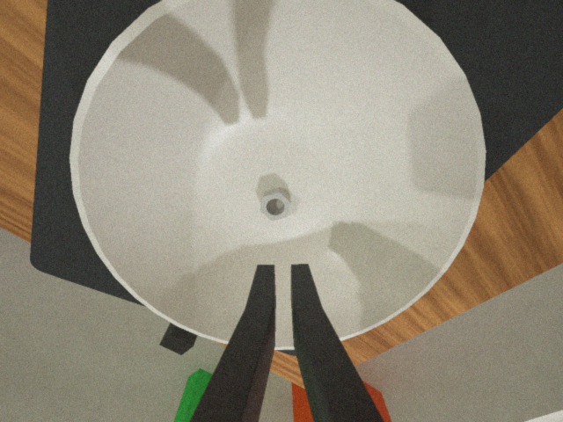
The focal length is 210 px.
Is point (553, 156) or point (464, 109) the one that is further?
point (553, 156)

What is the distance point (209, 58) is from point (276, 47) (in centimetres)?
2.9

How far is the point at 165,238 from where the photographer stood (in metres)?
0.13

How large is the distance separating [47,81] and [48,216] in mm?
98

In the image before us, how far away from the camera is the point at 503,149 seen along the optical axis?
140 millimetres

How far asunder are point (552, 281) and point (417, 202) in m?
2.39

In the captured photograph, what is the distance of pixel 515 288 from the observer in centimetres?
152.4

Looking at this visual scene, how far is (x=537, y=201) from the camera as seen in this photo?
0.521 ft

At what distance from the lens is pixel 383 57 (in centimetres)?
8.2

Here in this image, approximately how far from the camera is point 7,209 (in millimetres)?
156

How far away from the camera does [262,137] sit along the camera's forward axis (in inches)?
5.12

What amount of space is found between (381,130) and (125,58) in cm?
11.6

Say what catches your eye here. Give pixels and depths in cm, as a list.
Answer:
- nut (272, 211): 14.8 cm
- bowl (292, 127): 12.7 cm

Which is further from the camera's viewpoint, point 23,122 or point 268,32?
point 23,122

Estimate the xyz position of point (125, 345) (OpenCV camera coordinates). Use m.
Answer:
(-1.332, 1.152, 1.769)

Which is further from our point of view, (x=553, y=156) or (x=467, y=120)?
(x=553, y=156)

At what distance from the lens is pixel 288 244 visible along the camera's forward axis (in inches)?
6.54

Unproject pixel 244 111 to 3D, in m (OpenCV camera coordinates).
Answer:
(-0.021, -0.057, 0.118)
